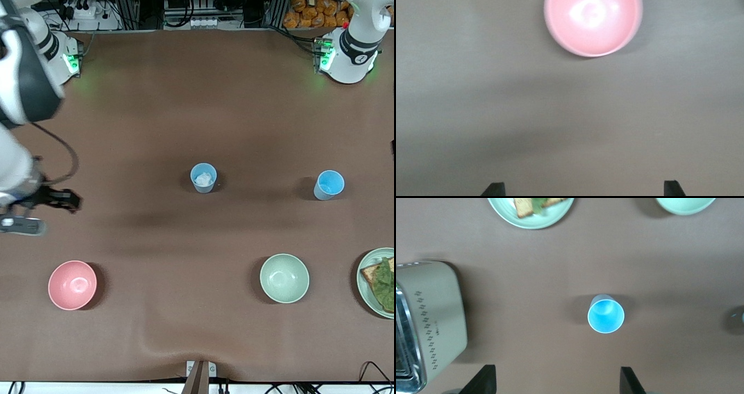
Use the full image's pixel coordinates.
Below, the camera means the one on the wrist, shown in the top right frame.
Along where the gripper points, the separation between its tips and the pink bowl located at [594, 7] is 280 millimetres.
